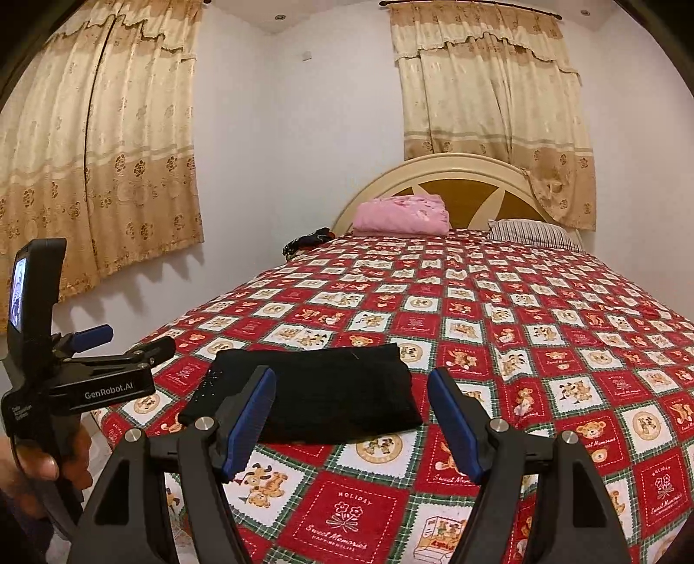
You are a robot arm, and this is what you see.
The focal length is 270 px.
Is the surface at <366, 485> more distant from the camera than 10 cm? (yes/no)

Yes.

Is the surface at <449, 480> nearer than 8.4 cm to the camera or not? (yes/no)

No.

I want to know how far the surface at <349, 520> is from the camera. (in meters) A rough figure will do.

Approximately 0.18 m.

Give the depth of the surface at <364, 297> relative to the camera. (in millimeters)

Approximately 674 mm.

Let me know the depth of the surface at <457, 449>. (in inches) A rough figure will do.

Approximately 3 in.

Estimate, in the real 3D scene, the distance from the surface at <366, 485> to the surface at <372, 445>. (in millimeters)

Approximately 54 mm.

